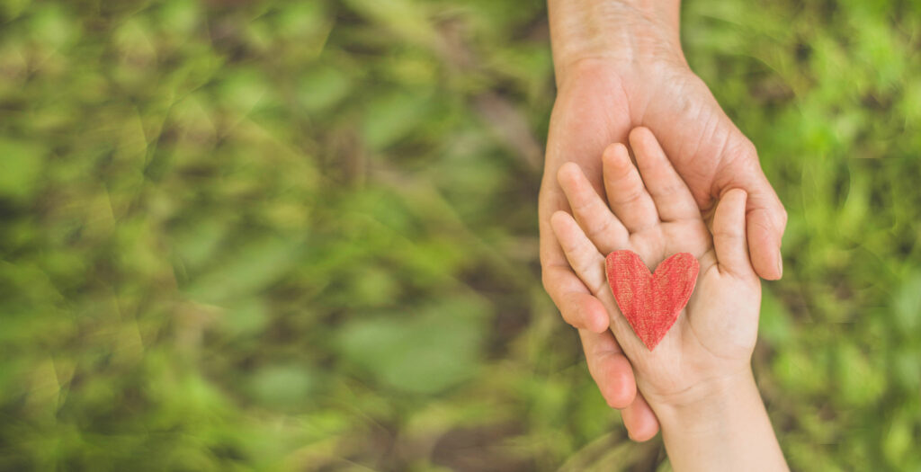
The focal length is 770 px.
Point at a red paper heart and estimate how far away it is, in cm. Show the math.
Position in the image: (651, 290)
Endpoints: (619, 251), (675, 323)
Span in the image = sqrt((675 - 619)^2 + (323 - 251)^2) = 91 px
Physical span ≈ 4.1 cm
Depth = focal length * physical span / span in the image = 770 * 4.1 / 91 = 34.7 cm
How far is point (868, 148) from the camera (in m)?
0.463
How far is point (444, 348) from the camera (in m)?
0.428
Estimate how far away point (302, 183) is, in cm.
46.0
